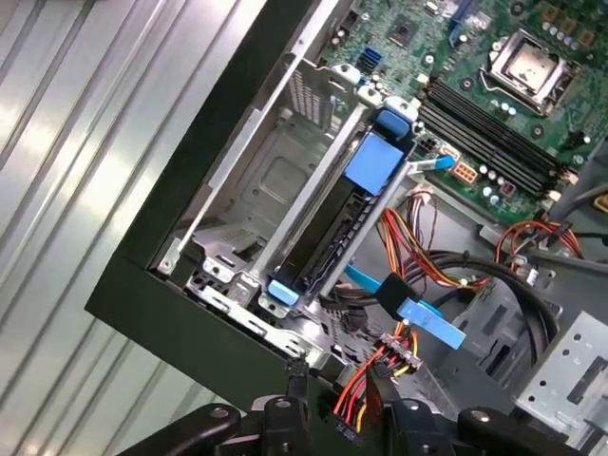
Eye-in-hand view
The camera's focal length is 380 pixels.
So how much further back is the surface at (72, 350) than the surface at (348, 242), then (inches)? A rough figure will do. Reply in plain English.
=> In this image, the surface at (72, 350) is behind the surface at (348, 242) by roughly 7in.
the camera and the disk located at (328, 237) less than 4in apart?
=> no
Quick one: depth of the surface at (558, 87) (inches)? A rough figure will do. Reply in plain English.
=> The surface at (558, 87) appears at a camera distance of 13in.
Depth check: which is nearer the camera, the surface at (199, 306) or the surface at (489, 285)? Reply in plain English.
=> In the depth comparison of the surface at (199, 306) and the surface at (489, 285), the closer one is the surface at (199, 306).
